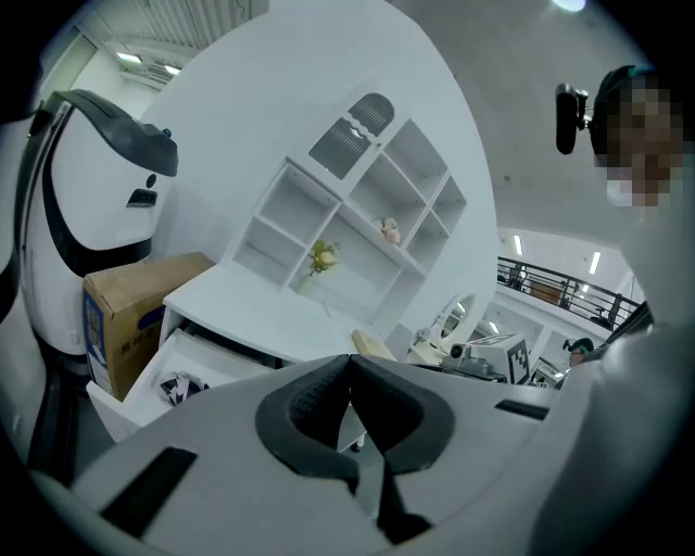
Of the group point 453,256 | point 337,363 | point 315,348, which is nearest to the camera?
point 337,363

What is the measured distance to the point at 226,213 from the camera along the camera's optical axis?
0.750 metres

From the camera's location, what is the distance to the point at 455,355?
0.646 ft

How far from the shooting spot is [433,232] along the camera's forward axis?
110.3 centimetres

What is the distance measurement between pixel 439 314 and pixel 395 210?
1.219 m

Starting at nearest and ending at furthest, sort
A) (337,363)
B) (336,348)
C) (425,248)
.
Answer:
(337,363), (336,348), (425,248)

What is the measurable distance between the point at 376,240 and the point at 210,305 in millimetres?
885

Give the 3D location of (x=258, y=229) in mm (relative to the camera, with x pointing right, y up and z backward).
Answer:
(-497, 264, -825)

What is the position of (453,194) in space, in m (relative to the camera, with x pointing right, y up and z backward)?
(0.770, 0.607, -1.016)

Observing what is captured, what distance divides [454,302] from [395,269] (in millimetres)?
965

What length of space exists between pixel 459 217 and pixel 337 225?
87.9 centimetres

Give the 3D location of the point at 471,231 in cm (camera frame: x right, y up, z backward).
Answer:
(131.1, 48.4, -147.8)

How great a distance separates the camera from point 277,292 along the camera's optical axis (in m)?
0.750

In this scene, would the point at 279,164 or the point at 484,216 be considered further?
the point at 484,216

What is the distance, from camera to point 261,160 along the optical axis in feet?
2.409

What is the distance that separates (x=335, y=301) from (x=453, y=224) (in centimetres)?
101.3

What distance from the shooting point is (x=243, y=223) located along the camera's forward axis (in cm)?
59.8

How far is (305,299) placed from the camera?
36.71 inches

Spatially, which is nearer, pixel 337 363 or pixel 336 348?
pixel 337 363

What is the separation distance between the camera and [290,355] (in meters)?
0.417

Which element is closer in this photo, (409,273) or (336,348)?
(336,348)

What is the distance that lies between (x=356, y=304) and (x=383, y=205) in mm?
722

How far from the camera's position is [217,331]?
322mm
